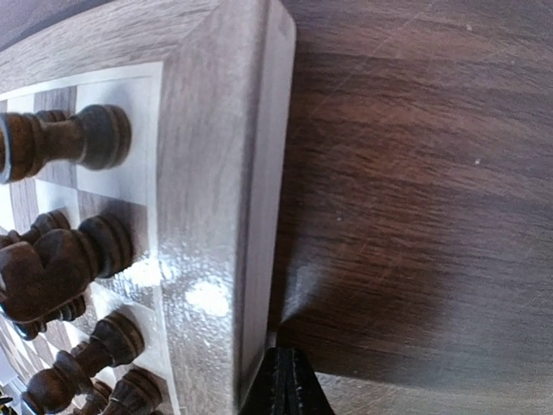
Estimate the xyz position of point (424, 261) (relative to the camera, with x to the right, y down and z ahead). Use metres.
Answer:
(0.040, 0.016, 0.074)

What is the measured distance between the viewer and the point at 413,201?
0.237ft

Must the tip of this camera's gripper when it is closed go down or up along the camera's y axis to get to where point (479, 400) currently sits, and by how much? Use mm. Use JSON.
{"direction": "down", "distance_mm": 21}

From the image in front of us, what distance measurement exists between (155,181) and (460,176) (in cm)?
7.5

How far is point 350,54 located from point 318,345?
8.9cm

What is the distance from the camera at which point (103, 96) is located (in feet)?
0.204

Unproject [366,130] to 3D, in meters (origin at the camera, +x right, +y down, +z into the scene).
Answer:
(0.022, -0.019, 0.072)

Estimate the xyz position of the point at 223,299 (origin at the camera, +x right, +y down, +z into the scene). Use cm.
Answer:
(-1.3, 2.2, 6.5)

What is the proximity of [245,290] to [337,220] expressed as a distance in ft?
0.103

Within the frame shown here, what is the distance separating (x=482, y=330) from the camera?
2.87 inches

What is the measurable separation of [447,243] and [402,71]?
47 mm

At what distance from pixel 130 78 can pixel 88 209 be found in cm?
4.0

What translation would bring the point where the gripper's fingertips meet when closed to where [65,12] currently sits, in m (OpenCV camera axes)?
(-0.105, -0.147, 0.001)

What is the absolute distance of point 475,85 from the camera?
60 mm

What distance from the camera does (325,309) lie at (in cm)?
8.7

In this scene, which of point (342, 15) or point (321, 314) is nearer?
point (342, 15)

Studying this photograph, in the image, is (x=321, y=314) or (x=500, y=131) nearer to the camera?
(x=500, y=131)

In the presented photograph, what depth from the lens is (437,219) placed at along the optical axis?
7.1 centimetres

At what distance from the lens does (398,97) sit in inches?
2.65

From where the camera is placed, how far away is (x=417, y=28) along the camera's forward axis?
61mm

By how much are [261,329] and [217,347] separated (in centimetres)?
1.6

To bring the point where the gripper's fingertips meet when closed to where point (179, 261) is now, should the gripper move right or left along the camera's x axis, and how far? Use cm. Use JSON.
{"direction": "left", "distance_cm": 2.6}

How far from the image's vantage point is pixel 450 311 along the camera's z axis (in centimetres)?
7.5

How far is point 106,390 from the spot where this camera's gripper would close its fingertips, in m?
0.081
